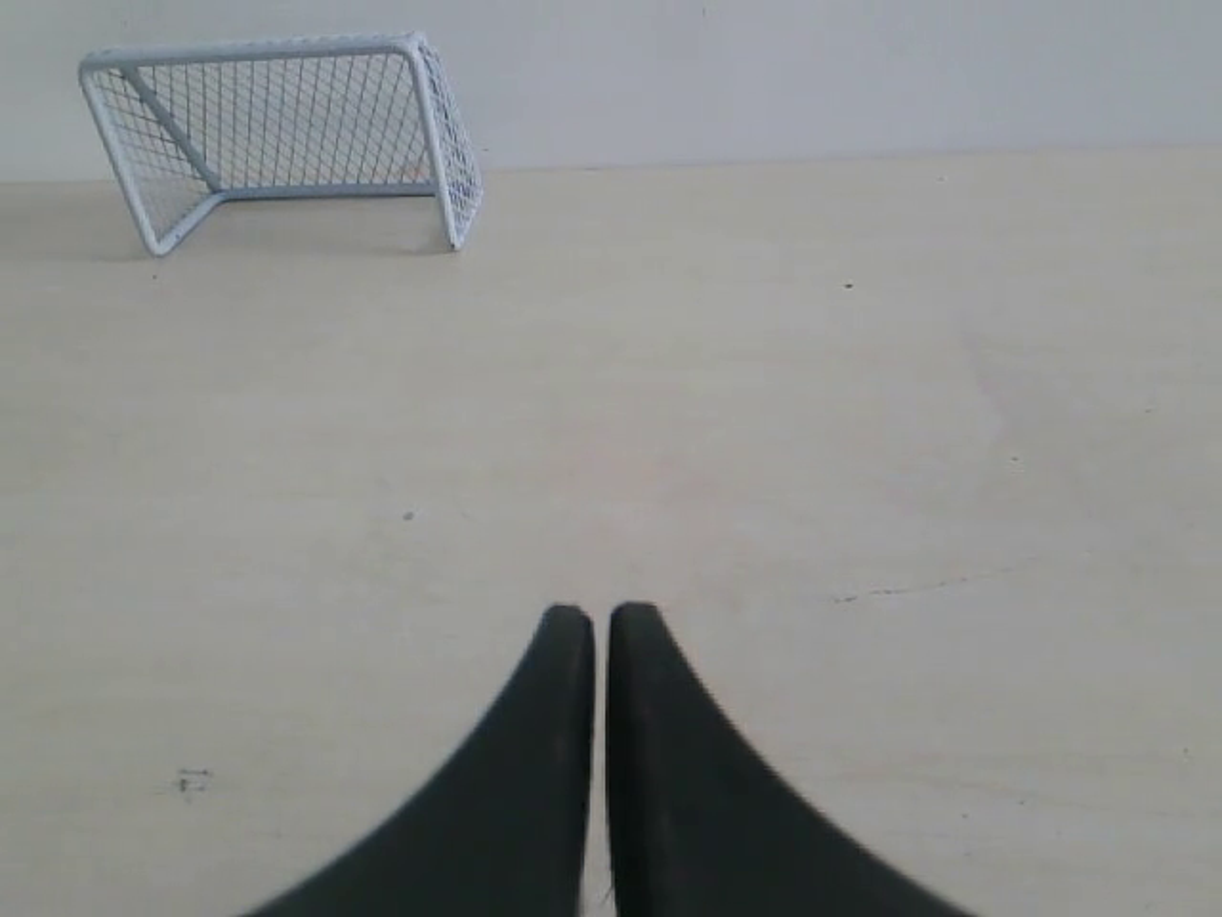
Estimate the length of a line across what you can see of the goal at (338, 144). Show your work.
True span ≈ 21.8 cm
Edge pixels: (109, 156), (468, 138)
Span in the image = sqrt((468 - 109)^2 + (156 - 138)^2) = 359 px
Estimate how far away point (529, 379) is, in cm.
47.5
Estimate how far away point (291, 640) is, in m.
0.348
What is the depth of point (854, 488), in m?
0.390
